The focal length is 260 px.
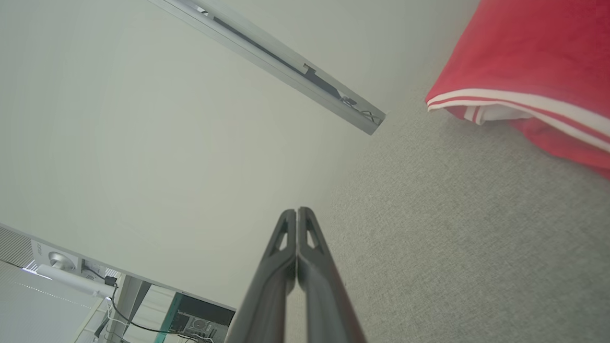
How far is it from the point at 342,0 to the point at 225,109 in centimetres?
38.6

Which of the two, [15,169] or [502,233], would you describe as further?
[15,169]

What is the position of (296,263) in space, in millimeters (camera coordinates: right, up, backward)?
(-3, -30, -80)

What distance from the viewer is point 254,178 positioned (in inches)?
32.20

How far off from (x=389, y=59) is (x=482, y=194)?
0.561 meters

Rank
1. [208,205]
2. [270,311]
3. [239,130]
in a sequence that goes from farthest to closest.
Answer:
[208,205] > [239,130] > [270,311]

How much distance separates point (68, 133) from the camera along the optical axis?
732mm

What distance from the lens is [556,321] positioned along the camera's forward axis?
0.128 metres

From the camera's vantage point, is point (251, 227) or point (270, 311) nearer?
point (270, 311)

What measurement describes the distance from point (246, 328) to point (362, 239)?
0.263 meters

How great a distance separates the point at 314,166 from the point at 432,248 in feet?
1.976

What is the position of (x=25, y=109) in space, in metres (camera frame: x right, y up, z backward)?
(-0.806, 0.181, -0.694)

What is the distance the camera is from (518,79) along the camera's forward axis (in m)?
0.177

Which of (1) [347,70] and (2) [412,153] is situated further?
(1) [347,70]

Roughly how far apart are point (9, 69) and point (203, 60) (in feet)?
1.769

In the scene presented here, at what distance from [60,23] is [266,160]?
0.610 metres

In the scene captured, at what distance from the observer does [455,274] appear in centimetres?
18.5

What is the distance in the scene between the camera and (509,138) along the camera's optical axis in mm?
204

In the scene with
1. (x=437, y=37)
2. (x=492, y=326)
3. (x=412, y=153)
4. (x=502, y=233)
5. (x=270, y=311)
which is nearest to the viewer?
(x=270, y=311)

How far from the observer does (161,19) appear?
618 millimetres

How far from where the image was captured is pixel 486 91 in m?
0.195

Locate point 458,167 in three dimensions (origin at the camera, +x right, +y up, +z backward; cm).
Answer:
(13.5, 0.3, -23.2)

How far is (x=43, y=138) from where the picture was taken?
735 millimetres
